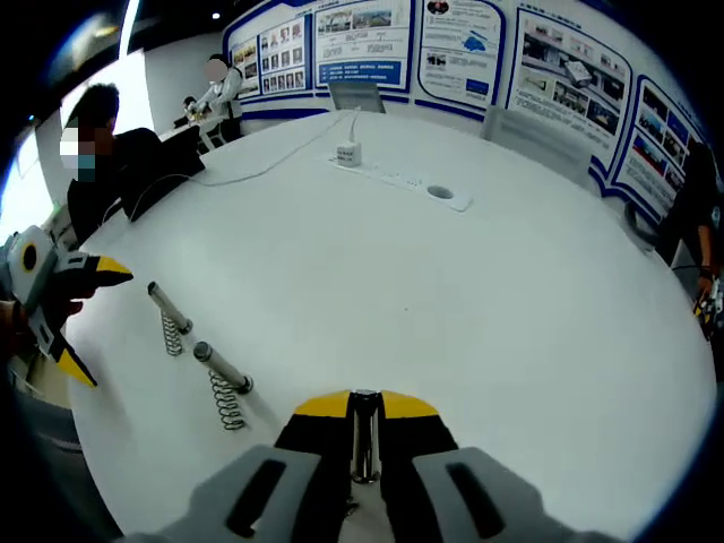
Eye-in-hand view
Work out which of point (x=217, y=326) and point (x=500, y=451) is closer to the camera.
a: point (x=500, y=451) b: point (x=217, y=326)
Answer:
a
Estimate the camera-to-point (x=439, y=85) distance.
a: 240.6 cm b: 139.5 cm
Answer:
b
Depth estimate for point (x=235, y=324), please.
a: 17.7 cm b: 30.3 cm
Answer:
a
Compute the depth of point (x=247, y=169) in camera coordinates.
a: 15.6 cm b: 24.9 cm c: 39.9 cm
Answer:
c
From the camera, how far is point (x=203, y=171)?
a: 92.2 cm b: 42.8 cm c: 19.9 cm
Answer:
b
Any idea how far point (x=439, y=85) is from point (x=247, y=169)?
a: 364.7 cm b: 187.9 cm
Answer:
b
